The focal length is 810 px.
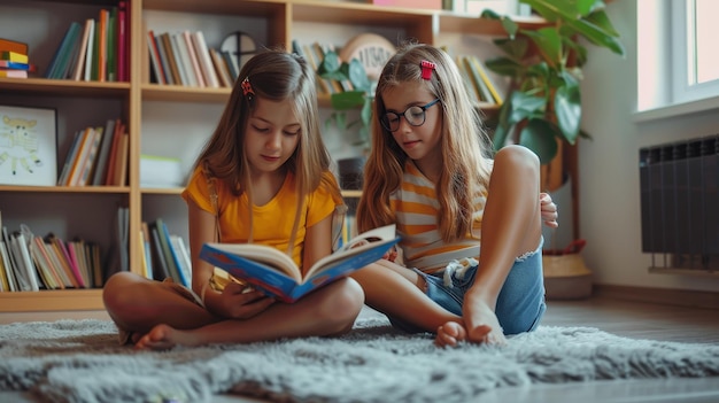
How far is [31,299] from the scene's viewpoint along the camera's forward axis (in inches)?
113

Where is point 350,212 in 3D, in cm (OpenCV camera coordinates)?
(-4, 5, 332)

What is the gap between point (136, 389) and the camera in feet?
3.34

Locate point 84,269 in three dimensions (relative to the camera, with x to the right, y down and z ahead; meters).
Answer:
(-1.03, 0.25, 3.04)

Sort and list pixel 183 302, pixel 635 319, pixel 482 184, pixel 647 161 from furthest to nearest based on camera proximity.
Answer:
pixel 647 161 → pixel 635 319 → pixel 482 184 → pixel 183 302

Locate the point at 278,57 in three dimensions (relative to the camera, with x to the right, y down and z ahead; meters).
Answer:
(-0.17, -0.30, 1.70)

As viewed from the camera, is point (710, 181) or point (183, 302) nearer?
point (183, 302)

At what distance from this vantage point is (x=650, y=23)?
10.3 feet

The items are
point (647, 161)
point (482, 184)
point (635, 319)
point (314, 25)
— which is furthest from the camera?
point (314, 25)

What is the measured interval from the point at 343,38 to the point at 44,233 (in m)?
1.48

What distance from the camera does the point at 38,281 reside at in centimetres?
296

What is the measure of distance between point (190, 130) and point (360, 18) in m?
0.86

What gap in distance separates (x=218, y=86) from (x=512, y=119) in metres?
1.18

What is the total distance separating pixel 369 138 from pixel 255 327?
202 cm

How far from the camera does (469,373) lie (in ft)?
3.57

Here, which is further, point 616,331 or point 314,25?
point 314,25

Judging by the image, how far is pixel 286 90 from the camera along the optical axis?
1.62 metres

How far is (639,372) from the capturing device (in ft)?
3.99

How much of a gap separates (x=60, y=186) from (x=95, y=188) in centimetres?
13

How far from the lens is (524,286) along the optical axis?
1.57 m

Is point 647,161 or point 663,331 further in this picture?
point 647,161

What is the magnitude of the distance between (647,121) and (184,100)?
5.96ft

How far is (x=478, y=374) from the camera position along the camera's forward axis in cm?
109
